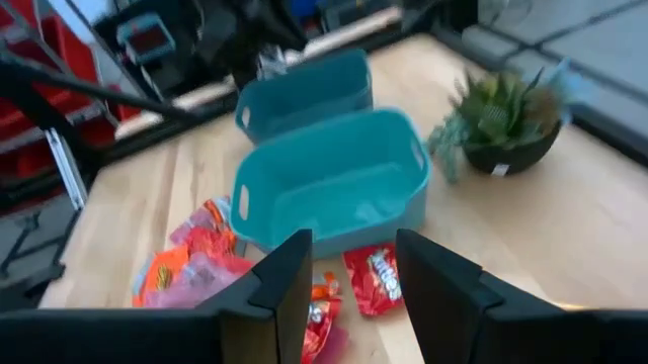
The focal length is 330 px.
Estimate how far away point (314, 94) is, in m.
0.539
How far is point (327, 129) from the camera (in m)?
0.393
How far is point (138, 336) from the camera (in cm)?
3.5
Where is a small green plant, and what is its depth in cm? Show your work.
Pixel: (511, 110)
Edge pixels: (484, 77), (518, 145)
Span in pixels = √((518 − 484)² + (145 − 77)²) = 76 px
Physical span ≈ 7.1 cm
Distance from the camera = focal length × physical span / span in pixels = 330 × 7.1 / 76 = 30.8 cm
